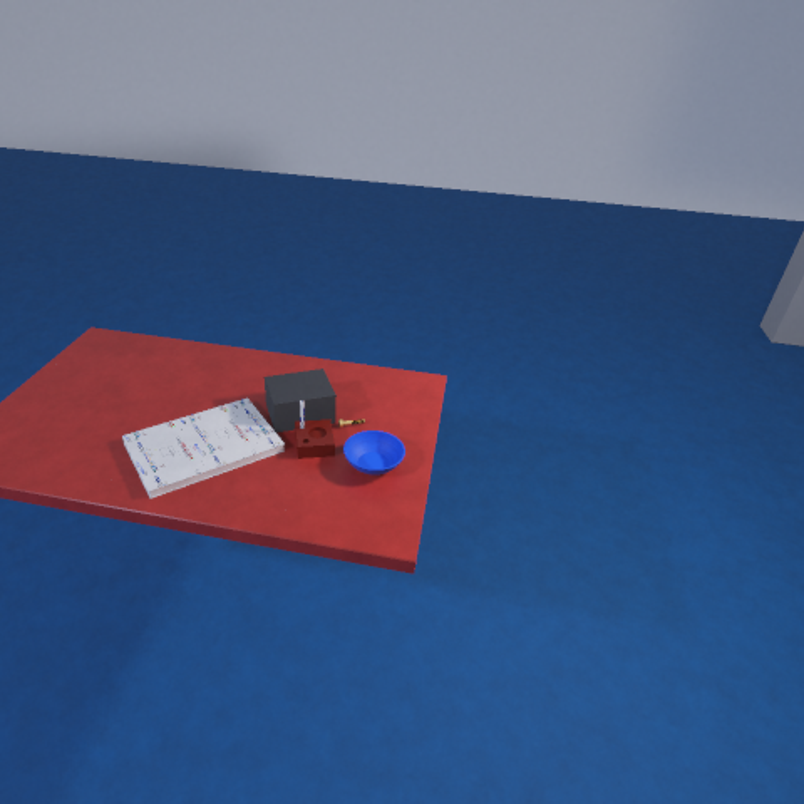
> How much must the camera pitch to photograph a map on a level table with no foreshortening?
55°.
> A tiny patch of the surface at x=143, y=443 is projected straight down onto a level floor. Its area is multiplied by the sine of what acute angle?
90°.
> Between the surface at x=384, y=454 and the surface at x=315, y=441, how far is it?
12.6 cm.
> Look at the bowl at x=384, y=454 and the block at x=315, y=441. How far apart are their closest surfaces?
2.0 cm.
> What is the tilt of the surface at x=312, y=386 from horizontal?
0°.
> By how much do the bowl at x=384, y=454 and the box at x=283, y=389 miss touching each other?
8.3 cm.
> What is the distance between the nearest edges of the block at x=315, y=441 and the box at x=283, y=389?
1.0 cm.
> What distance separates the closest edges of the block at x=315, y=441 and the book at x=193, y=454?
2.2 cm.
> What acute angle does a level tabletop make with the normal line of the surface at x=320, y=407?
0°.
